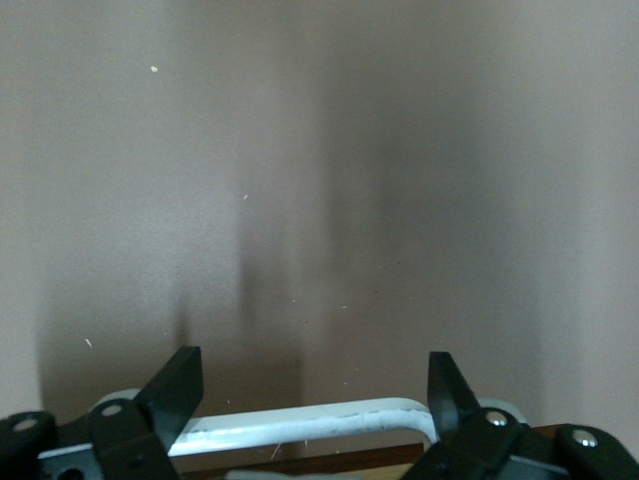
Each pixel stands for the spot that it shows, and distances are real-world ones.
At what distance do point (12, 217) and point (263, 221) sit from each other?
0.537 feet

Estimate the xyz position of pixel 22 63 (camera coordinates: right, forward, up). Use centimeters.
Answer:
(-19.4, 24.9, 11.7)

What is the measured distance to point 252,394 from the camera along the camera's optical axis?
0.903 feet

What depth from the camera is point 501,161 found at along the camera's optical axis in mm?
288

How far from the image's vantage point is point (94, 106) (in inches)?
10.03

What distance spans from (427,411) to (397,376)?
0.154 m

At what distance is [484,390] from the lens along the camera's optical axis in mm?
294

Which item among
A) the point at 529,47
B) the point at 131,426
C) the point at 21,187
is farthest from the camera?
the point at 529,47

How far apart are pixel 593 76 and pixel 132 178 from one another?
1.140 feet

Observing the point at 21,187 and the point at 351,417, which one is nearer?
the point at 351,417

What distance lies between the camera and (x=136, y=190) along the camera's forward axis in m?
0.260

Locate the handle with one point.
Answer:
[301,425]

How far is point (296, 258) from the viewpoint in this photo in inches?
10.80

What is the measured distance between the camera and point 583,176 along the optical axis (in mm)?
296

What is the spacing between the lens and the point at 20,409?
0.259m

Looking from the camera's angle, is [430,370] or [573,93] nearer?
[430,370]

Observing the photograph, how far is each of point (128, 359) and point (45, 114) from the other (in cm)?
17.2

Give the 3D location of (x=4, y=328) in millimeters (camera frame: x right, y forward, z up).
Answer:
(-211, 255, -56)
